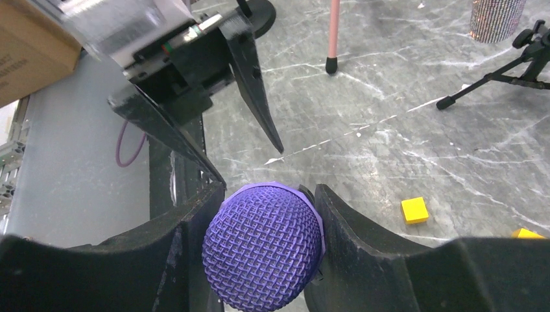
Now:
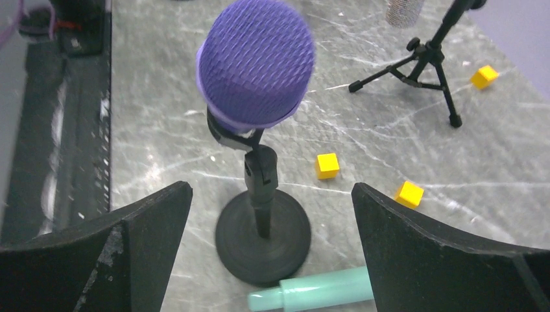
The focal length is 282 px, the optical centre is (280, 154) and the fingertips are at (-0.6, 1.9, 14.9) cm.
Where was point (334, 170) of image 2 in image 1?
[423, 218]
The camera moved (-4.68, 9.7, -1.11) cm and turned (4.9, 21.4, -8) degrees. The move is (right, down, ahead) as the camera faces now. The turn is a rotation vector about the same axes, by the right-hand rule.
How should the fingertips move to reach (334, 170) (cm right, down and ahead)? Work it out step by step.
Match in image 1: (423, 218)
Lens distortion: small
Without the rotation = (423, 218) rotated by (-4.9, -21.4, 8) degrees = (298, 247)
Shift in y = 247 - 170 = 77 px
Pixels from centre = 247 - 154 = 93 px
Depth = (focal length × move down - pixels from centre × move ahead) / shift = (282 × 9.7 - 93 × (-1.11)) / 77 = (2735.4 - (-103.23)) / 77 = 2838.63 / 77 = 36.9 cm
Right of the camera = (x - centre x) × depth / focal length = (334 - 280) × 36.9 / 282 = 7.1 cm
Down from the camera = (y - centre y) × depth / focal length = (170 - 154) × 36.9 / 282 = 2.1 cm
From the fingertips = (right, down, depth) - fingertips = (7.1, 2.1, 36.9) - (-0.6, 1.9, 14.9) = (7.7, 0.2, 22.0) cm
Between the fingers? no
